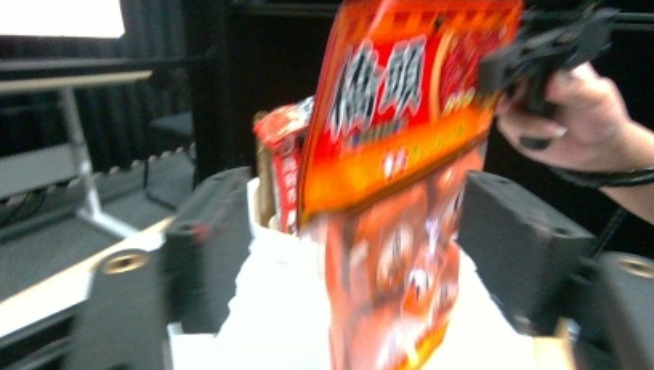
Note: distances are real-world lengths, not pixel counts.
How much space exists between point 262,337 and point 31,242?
1727mm

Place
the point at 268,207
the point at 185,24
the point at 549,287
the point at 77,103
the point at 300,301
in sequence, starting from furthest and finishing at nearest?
1. the point at 77,103
2. the point at 185,24
3. the point at 268,207
4. the point at 300,301
5. the point at 549,287

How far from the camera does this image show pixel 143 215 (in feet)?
5.905

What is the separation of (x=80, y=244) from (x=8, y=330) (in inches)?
57.35

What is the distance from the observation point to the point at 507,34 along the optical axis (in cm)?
21.5

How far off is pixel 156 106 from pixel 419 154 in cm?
250.3

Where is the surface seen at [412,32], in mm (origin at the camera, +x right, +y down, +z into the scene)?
(38, -67, 153)

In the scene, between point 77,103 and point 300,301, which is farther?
point 77,103

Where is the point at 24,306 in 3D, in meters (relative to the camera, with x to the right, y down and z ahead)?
(-0.325, 0.131, 0.369)

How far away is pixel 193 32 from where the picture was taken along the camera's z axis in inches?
54.89

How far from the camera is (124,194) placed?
1.996 metres

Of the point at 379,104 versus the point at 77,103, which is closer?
the point at 379,104

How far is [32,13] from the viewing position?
1319 mm

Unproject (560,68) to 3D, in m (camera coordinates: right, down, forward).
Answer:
(0.154, -0.077, 0.229)

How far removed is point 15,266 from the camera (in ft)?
4.533

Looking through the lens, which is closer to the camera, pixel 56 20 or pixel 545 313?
pixel 545 313

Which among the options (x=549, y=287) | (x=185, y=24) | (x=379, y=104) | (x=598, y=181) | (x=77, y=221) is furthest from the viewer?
(x=77, y=221)

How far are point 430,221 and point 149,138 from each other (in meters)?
2.598

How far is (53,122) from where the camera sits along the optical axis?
1.695m

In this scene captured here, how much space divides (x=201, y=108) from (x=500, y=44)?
1.437 meters

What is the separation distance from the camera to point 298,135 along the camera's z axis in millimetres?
391

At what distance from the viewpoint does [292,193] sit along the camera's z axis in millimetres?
422

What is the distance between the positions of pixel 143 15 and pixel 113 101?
23.93 inches
